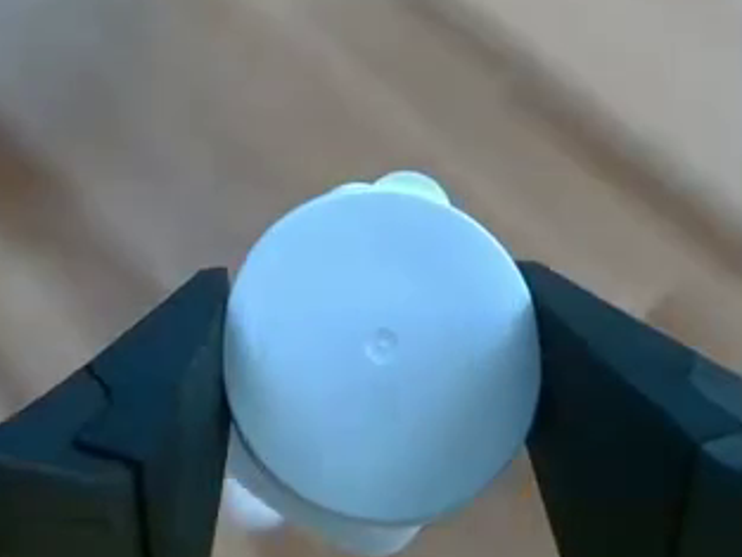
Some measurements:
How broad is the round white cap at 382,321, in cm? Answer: 3.8
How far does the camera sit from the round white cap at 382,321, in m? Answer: 0.092
